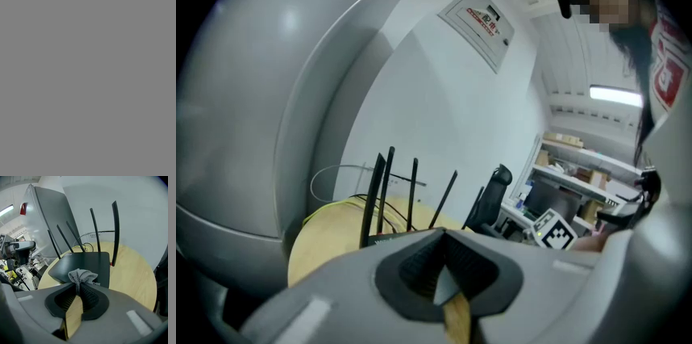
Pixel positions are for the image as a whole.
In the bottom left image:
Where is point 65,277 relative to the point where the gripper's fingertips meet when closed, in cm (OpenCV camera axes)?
(-4.2, 1.0, 4.5)

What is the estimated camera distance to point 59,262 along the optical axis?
0.775 ft

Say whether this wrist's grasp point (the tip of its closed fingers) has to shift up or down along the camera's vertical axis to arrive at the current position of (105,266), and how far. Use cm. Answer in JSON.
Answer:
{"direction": "up", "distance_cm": 2.9}

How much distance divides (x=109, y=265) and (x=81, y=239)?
497 mm

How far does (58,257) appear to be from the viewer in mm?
272

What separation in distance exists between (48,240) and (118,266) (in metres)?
0.52

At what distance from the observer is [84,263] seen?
18.5 cm

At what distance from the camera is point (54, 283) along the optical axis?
0.19m

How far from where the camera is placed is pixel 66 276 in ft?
0.52

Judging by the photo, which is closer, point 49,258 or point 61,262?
point 61,262

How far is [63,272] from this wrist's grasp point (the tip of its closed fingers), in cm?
9.0

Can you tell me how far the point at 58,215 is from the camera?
37.6 centimetres

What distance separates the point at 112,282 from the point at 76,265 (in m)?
0.14

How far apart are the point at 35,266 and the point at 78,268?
2885 millimetres

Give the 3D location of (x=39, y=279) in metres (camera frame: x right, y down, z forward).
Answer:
(-0.611, 0.275, 0.511)

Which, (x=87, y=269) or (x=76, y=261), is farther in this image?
(x=76, y=261)

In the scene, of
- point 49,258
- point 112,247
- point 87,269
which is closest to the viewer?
point 87,269

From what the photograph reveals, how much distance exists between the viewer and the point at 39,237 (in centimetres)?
37.0

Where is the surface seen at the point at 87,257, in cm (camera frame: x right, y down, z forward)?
(1.6, -1.2, 21.0)

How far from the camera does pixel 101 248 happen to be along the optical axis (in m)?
0.33

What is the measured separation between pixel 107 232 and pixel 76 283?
423mm

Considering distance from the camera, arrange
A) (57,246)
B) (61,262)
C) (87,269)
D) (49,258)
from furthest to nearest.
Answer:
(49,258) > (57,246) > (61,262) > (87,269)

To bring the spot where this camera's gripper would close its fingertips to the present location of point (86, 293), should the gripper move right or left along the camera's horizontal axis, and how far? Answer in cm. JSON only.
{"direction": "right", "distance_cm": 2.3}

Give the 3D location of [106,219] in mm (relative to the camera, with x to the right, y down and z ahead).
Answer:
(182, -310, 300)

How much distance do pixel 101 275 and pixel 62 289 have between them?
103 millimetres

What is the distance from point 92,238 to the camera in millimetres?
474
